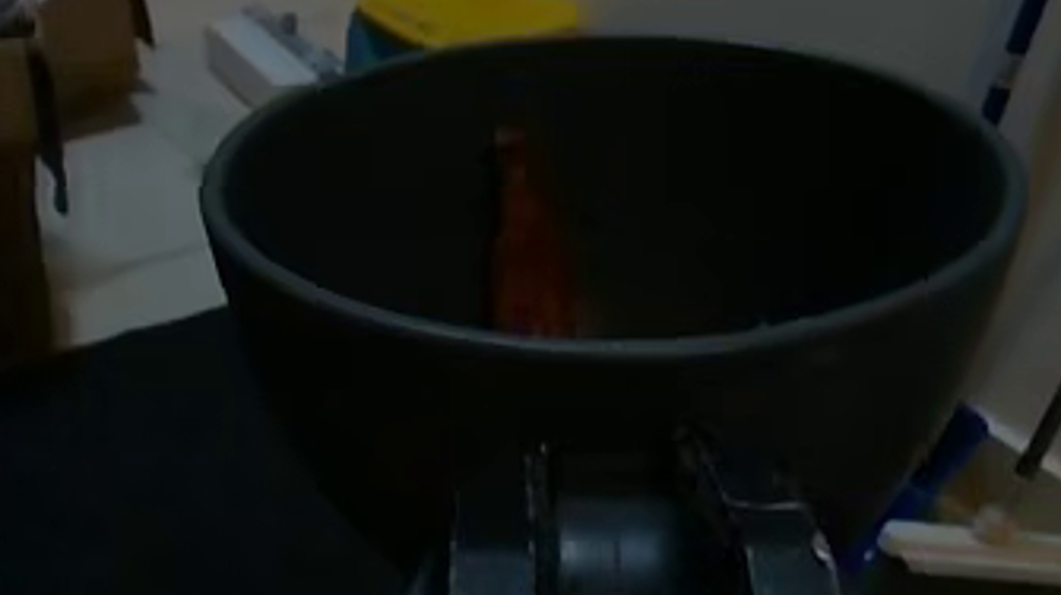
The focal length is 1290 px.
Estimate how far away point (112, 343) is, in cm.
125.6
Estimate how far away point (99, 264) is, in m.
1.365
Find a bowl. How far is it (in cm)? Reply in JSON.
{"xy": [616, 261], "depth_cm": 19.5}
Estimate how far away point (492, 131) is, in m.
0.190
